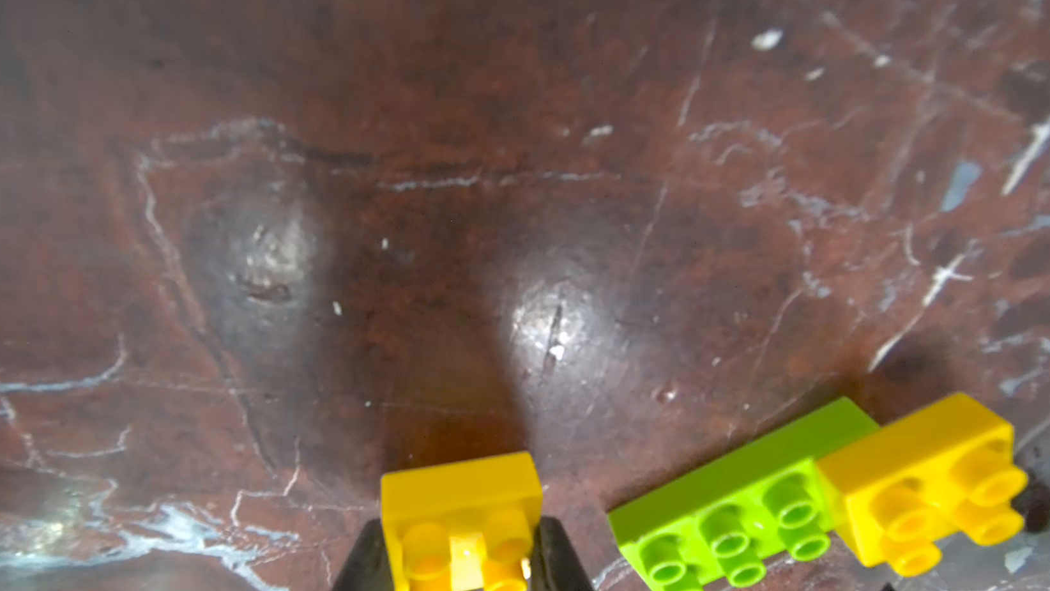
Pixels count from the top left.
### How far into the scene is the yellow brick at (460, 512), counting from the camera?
0.083 m

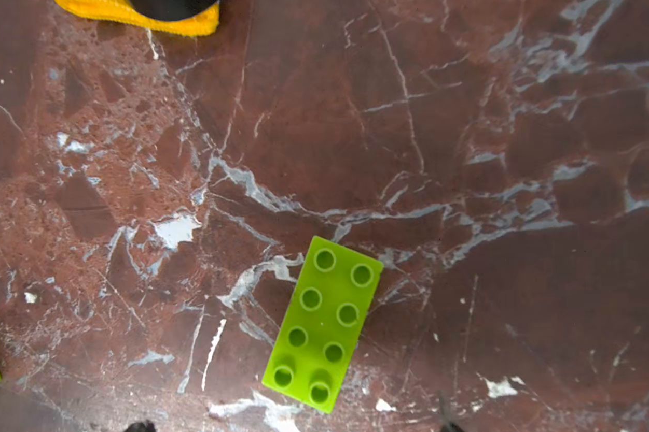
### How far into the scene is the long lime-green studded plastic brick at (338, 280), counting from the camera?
0.148 m

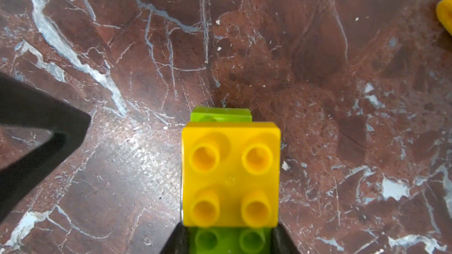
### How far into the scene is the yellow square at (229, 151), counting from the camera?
0.075 m

